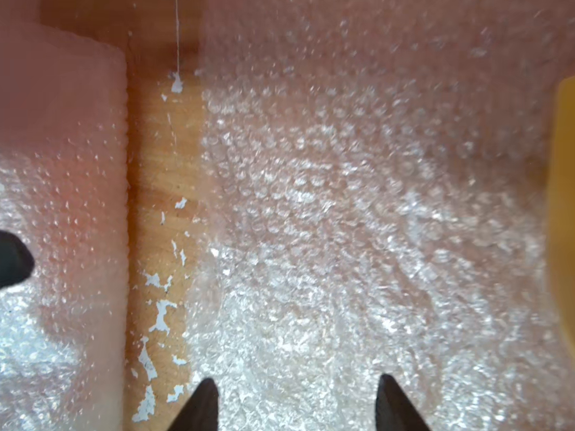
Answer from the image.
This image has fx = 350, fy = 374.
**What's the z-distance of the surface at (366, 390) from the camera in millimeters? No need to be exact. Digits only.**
195

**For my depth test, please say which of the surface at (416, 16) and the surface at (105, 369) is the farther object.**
surface at (105, 369)

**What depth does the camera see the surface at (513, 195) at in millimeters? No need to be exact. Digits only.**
152

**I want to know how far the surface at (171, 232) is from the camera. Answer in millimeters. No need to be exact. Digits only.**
255

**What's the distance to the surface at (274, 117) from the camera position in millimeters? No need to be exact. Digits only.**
206

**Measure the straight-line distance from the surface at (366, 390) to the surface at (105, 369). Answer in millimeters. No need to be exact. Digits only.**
180

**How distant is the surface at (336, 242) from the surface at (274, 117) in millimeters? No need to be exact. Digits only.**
78

